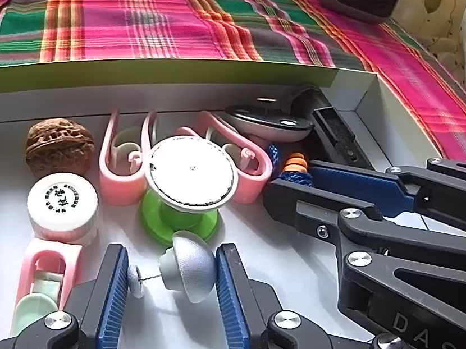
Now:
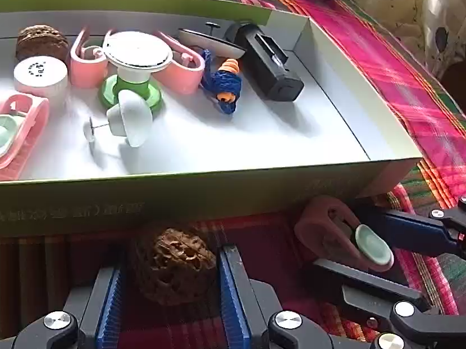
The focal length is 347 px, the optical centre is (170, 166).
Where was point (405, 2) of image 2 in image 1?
[441, 15]
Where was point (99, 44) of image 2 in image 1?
[135, 139]
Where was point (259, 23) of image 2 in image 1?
[321, 86]
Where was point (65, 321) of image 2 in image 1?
on the gripper
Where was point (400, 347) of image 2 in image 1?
on the gripper
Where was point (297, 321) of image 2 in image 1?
on the gripper
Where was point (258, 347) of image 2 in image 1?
on the gripper
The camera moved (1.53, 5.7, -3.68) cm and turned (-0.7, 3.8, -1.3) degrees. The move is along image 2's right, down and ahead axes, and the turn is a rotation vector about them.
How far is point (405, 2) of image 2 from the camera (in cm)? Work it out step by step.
Same point in image 1: (441, 15)
Lens distortion: too large to triangulate
Estimated depth ≈ 58.5 cm
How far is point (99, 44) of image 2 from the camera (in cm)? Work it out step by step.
Same point in image 1: (135, 139)
Lens distortion: too large to triangulate
Estimated depth ≈ 19.3 cm
